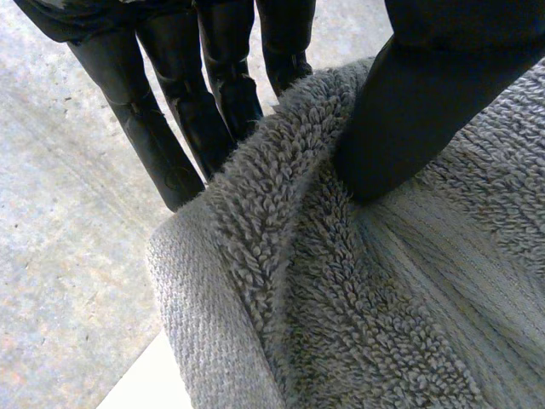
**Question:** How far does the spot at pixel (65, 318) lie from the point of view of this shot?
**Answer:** roughly 582 millimetres

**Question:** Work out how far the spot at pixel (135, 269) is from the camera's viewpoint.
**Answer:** roughly 646 millimetres

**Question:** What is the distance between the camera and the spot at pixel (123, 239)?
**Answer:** roughly 637 millimetres

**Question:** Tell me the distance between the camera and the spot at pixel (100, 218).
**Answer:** roughly 618 millimetres

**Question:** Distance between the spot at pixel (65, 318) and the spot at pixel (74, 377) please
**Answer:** roughly 107 millimetres

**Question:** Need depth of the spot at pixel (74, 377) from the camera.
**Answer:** roughly 585 millimetres

